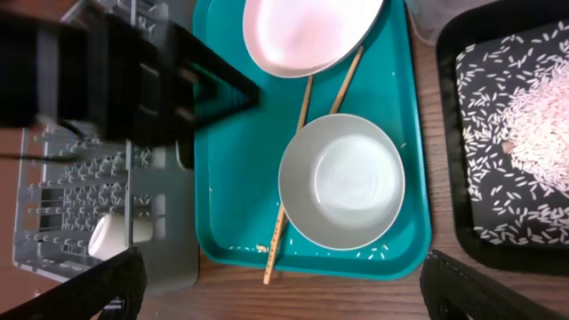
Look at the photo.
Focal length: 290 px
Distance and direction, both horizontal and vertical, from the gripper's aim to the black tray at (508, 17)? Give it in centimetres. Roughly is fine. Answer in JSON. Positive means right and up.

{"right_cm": 17, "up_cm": 8}

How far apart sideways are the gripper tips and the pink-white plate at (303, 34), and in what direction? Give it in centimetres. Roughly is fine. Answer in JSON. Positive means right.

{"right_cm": 2}

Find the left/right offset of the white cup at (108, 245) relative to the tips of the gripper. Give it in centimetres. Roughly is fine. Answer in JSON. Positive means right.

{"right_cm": -22}

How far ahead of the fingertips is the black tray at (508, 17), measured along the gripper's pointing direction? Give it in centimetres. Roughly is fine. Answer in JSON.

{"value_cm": 17}

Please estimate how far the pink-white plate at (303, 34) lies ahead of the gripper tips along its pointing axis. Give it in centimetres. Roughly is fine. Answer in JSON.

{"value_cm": 30}

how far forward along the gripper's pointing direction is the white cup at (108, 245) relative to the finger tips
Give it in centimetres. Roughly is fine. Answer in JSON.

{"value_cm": 21}

